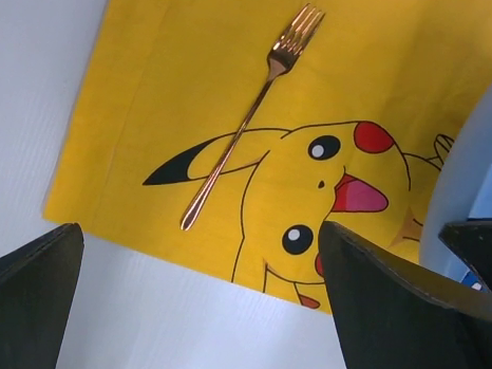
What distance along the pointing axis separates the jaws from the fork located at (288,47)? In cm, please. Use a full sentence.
The fingertips would come level with the fork located at (288,47) after a forward move of 22.5cm.
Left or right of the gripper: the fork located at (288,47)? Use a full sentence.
To center on the fork located at (288,47), the arm must translate right.
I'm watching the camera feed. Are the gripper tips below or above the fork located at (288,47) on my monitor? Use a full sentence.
In the photo, the gripper tips are below the fork located at (288,47).
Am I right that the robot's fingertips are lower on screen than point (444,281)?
No.
